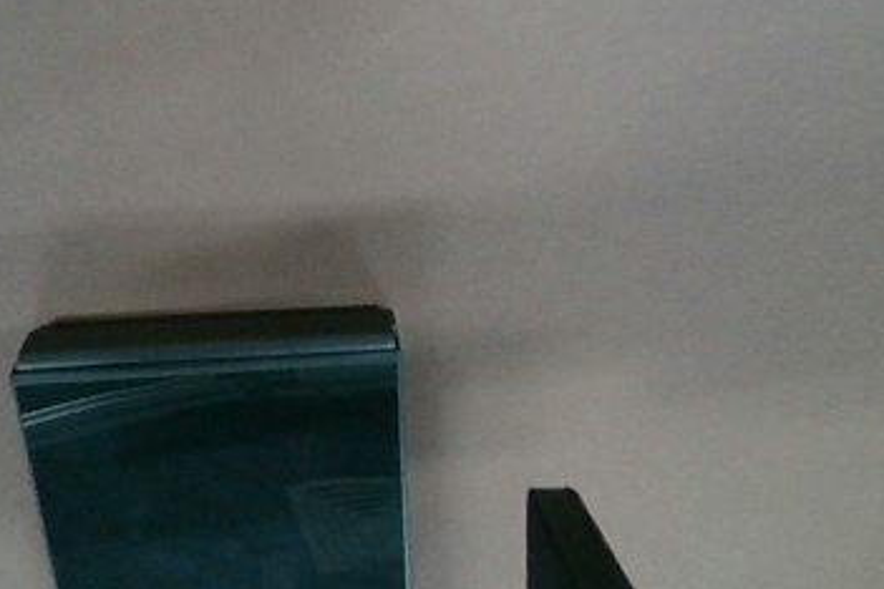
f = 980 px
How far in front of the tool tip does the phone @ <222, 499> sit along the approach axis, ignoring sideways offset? 1.7 centimetres
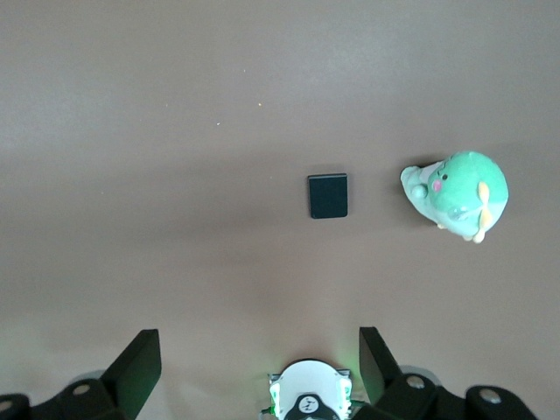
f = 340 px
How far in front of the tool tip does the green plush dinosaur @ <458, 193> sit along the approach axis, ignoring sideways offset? 30.7 centimetres
